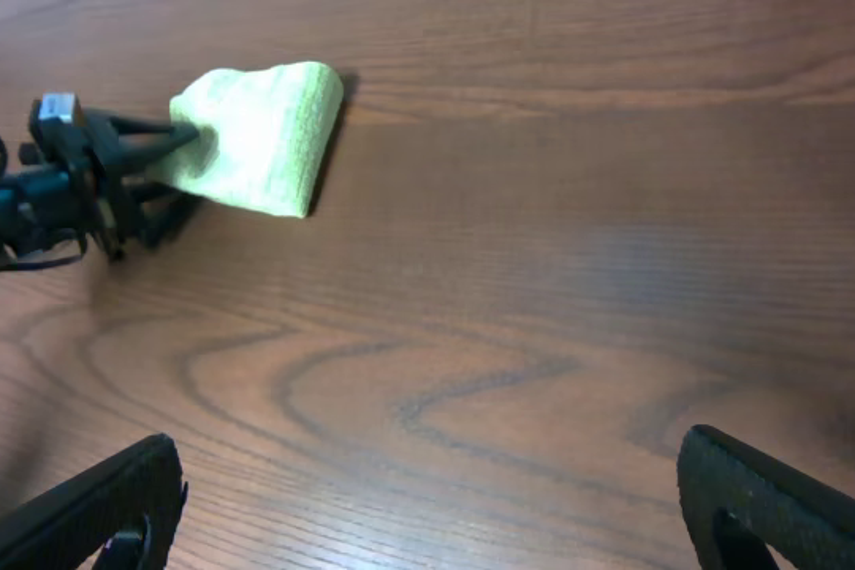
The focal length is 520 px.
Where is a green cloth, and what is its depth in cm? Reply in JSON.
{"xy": [262, 113], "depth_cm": 40.8}
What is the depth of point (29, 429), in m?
0.423
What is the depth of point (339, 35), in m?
0.479
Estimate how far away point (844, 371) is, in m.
0.254
